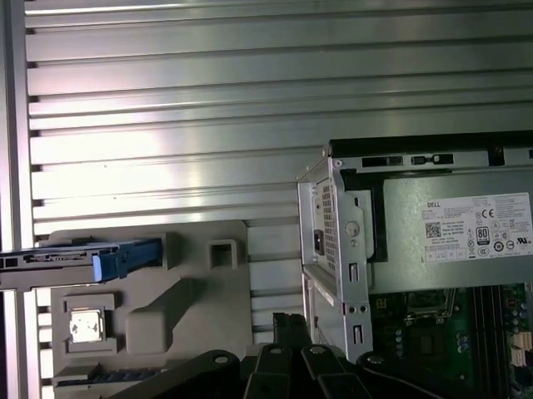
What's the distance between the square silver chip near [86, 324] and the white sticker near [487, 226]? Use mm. The 3D distance between the square silver chip near [86, 324] and the white sticker near [487, 226] comes to 379 mm.
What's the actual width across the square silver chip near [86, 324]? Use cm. To grasp the square silver chip near [86, 324], the gripper must open about 3.5 cm.
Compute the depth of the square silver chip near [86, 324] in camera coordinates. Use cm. Relative to the camera, the square silver chip near [86, 324] sits at a depth of 34.4 cm.
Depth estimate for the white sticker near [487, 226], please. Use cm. In camera coordinates, the white sticker near [487, 226] has a depth of 22.1 cm.
